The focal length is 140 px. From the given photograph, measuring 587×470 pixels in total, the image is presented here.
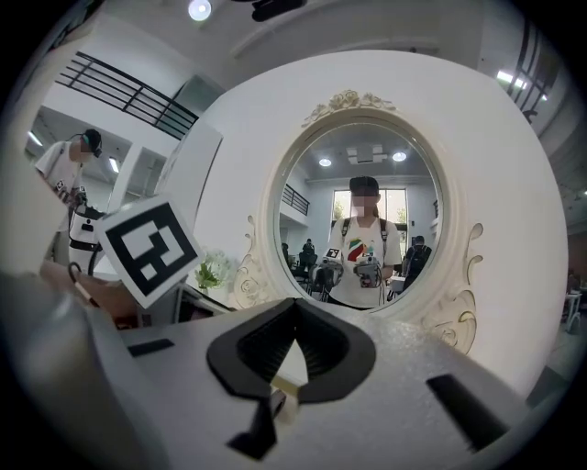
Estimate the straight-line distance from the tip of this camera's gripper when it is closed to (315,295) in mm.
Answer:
262

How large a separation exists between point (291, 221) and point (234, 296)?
33.1 cm

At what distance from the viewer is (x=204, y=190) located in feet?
2.776

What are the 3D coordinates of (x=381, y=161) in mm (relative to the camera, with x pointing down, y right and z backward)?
(-200, 238, -325)

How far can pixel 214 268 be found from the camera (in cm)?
42.0

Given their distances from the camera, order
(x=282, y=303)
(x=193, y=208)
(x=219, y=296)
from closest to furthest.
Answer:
(x=282, y=303) → (x=219, y=296) → (x=193, y=208)

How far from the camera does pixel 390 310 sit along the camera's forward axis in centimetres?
22.9

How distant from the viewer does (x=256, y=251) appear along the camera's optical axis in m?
0.416

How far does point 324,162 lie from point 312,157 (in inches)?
2.09

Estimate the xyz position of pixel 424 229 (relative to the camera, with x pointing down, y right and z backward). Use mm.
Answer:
(-6, 291, -246)

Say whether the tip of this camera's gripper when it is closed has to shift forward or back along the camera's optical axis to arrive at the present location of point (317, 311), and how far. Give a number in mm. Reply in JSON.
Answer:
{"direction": "back", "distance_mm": 24}

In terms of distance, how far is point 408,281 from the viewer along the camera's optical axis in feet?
0.790

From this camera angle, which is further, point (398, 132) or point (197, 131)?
point (197, 131)

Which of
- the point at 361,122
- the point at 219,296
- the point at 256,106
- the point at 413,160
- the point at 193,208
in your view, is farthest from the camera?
the point at 193,208

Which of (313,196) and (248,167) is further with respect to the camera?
(248,167)

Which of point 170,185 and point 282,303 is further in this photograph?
point 170,185

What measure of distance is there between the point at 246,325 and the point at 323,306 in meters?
0.054

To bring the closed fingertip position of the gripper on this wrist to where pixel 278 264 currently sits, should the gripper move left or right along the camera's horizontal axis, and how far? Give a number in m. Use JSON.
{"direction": "left", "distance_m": 0.043}

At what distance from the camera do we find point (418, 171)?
266 mm

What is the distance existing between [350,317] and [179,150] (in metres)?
1.299

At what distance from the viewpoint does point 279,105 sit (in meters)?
0.562

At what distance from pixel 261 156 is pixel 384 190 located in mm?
479

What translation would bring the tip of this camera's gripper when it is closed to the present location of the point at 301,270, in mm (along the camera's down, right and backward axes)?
(50, 22, -264)

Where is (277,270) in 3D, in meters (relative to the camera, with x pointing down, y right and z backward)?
(0.105, -0.051, -0.376)

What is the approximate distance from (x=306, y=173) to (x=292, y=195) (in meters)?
0.089

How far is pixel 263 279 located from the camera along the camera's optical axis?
15.23 inches

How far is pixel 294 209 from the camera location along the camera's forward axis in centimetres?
41.9
